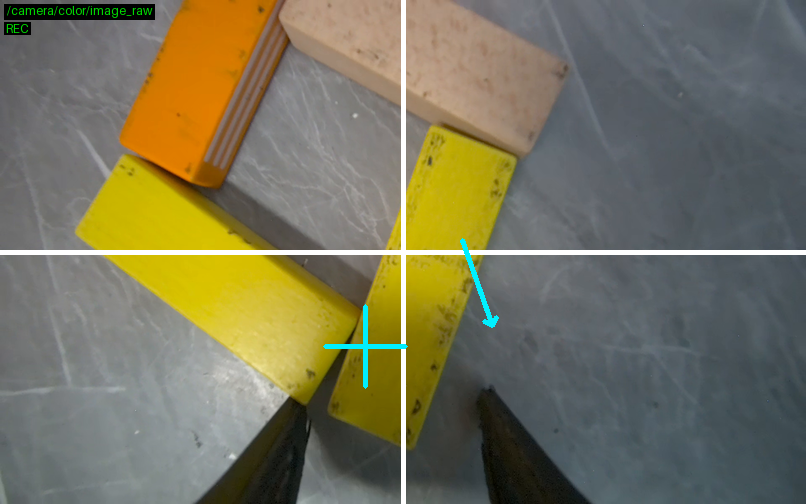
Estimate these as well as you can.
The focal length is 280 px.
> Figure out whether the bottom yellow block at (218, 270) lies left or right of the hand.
Left.
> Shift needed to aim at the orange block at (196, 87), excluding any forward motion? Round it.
Left 6 cm / up 9 cm.
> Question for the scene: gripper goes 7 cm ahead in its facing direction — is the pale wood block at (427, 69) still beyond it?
No.
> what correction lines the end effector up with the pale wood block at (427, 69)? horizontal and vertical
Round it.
Right 1 cm / up 9 cm.
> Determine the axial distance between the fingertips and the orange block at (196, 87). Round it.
4 cm.
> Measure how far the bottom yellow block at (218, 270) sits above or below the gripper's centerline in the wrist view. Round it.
Up 4 cm.
